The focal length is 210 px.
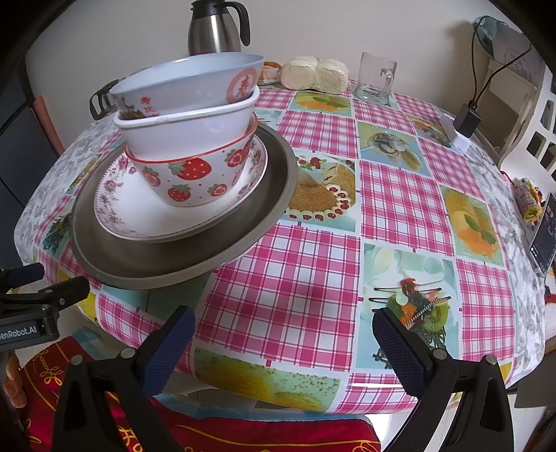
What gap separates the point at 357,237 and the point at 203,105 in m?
0.169

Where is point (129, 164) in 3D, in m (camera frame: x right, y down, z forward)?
(-0.177, -0.094, 0.189)

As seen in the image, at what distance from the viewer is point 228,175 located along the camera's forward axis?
15.3 cm

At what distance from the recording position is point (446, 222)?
0.205 meters

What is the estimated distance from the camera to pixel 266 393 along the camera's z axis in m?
0.131

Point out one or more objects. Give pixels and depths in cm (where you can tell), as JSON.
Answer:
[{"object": "large metal plate", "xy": [145, 257], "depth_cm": 15.2}, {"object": "strawberry bowl", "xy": [194, 180], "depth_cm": 13.6}, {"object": "floral white plate", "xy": [139, 215], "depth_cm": 16.2}, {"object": "phone", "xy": [545, 236]}, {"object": "plain white bowl", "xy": [187, 132], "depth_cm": 10.3}, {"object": "glass mug", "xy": [377, 78]}]

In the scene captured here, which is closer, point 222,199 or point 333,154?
point 222,199

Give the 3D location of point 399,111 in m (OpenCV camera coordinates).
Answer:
(0.260, -0.297, 0.353)

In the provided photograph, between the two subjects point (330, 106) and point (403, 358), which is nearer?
point (403, 358)

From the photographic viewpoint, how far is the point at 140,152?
0.352ft

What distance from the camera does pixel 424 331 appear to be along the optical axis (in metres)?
0.147

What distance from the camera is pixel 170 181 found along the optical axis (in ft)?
0.424

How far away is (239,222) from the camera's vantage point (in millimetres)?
157

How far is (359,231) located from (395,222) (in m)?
0.047

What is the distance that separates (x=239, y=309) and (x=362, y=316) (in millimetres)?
99

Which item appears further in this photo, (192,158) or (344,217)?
(344,217)

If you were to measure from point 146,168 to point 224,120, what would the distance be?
0.062 metres

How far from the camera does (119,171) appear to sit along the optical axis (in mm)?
177
